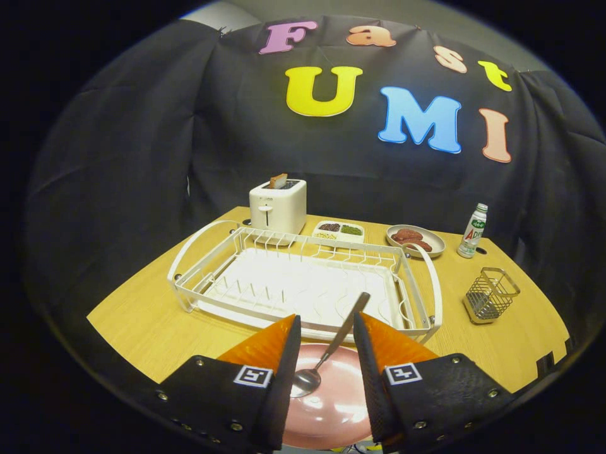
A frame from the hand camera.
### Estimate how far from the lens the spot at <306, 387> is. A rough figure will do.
16 centimeters

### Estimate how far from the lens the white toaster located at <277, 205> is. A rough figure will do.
50 centimeters

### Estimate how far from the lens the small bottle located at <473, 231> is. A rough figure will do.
48 centimeters

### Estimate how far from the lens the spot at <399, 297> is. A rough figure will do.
36 centimeters

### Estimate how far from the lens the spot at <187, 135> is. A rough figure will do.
77 centimeters

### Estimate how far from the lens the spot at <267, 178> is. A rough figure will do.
83 centimeters

